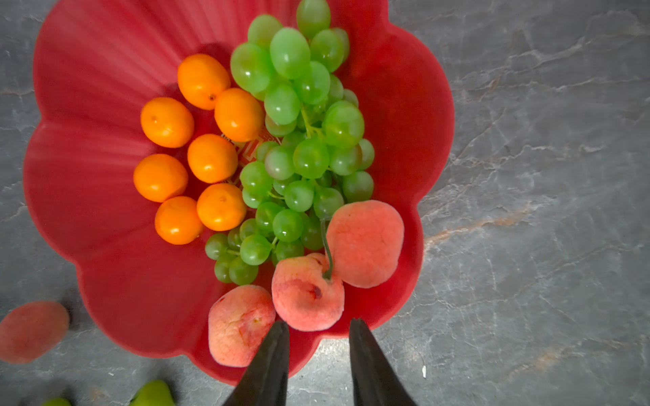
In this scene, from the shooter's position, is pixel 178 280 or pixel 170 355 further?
pixel 178 280

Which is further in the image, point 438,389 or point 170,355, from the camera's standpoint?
point 438,389

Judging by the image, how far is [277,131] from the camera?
0.449 feet

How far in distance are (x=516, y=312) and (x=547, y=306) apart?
0.068 ft

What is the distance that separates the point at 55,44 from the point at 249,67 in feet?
0.46

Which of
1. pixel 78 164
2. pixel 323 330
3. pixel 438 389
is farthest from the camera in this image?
pixel 438 389

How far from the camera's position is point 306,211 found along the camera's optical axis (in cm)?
14.4

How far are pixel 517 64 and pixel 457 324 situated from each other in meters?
0.18

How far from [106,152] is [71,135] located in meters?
0.02

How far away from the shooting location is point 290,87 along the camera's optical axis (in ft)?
0.36

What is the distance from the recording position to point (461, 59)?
0.518 feet

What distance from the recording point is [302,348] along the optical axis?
13.4 cm

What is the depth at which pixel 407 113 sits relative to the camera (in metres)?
0.13

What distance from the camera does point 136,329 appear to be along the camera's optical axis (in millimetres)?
149

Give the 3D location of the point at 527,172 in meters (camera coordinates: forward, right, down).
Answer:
(0.158, 0.146, -0.019)

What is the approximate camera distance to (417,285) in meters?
0.17

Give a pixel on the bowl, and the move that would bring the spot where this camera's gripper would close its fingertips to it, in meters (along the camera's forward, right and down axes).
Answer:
[88, 105], offset (0.058, -0.153, -0.111)

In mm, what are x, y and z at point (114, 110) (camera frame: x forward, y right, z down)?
(161, -144, -61)
